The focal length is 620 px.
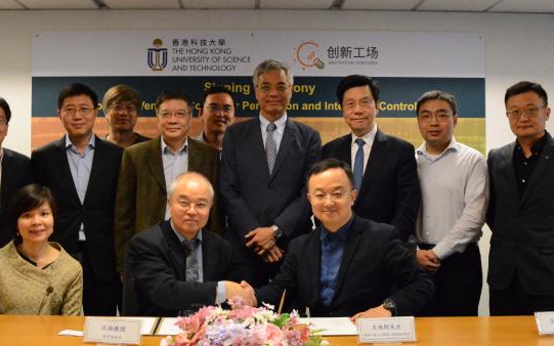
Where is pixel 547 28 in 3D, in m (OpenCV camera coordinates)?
(2.66, -1.43, 6.04)

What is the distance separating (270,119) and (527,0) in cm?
340

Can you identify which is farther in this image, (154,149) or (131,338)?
(154,149)

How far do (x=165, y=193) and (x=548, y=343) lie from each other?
1.98m

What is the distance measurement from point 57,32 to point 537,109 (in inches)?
175

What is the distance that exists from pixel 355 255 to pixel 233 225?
3.02 feet

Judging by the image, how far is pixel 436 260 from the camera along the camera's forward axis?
331cm

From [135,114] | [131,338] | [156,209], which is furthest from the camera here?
[135,114]

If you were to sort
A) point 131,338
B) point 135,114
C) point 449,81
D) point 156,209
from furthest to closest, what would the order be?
point 449,81, point 135,114, point 156,209, point 131,338

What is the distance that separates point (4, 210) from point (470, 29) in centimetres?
461

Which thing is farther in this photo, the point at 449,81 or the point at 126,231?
the point at 449,81

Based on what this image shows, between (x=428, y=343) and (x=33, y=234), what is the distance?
1.63m

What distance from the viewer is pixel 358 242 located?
2.57 meters

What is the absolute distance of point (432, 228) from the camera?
3.45m

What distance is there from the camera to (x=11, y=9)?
5801mm

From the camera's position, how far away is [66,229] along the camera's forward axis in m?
3.30

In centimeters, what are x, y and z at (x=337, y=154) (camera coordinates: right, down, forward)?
(34, -11, 346)

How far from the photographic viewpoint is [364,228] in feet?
8.50

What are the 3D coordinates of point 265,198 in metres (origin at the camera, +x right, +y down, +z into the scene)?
(-0.06, 0.13, 3.27)

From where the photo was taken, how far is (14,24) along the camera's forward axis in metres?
5.83

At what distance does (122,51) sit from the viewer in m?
5.82

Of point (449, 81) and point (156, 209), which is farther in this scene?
point (449, 81)

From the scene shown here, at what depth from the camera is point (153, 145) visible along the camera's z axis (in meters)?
3.39
